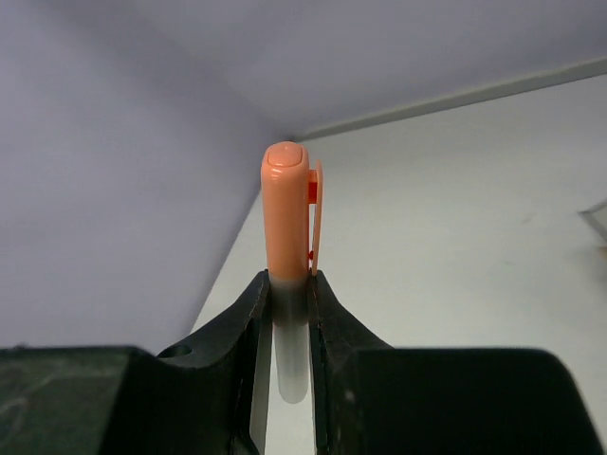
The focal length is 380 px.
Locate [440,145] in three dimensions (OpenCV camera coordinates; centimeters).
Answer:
(20.0, -12.6, 55.4)

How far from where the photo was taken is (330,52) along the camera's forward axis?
0.639 metres

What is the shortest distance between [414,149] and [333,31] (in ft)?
0.747

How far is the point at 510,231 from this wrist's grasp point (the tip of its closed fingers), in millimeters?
350

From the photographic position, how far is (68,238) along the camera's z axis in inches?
28.55

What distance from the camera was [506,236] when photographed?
411mm

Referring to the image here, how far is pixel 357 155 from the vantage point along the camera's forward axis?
2.302ft

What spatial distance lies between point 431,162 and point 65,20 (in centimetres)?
70.5

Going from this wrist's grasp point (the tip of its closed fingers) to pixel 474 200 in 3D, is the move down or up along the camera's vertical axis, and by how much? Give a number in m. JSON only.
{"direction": "up", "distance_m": 0.056}

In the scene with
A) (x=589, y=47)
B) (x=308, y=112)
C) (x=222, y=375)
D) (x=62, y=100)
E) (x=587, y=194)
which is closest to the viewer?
(x=222, y=375)

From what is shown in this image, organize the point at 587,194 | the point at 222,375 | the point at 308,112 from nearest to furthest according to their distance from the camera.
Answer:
the point at 222,375 < the point at 587,194 < the point at 308,112

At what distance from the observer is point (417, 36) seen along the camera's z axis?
20.87 inches

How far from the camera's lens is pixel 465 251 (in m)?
0.441

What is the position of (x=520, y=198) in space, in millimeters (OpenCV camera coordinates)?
(243, -36, 421)

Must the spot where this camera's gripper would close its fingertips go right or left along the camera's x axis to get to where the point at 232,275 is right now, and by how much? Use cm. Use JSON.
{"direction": "left", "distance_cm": 15.6}

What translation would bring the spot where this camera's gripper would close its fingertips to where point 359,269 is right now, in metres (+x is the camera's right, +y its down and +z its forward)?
(0.085, 0.039, 0.404)

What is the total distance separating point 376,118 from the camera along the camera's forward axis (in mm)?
718

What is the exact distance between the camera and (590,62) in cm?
44.5

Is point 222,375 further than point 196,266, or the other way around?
point 196,266

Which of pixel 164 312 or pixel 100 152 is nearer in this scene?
pixel 100 152

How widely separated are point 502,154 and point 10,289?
843 millimetres

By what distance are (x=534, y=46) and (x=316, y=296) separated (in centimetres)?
51.8

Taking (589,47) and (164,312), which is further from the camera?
(164,312)

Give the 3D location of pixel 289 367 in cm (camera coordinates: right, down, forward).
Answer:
(-0.6, 5.3, 14.5)

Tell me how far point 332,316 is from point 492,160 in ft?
1.494

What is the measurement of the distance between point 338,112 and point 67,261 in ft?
2.041

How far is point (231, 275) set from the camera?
2.741 feet
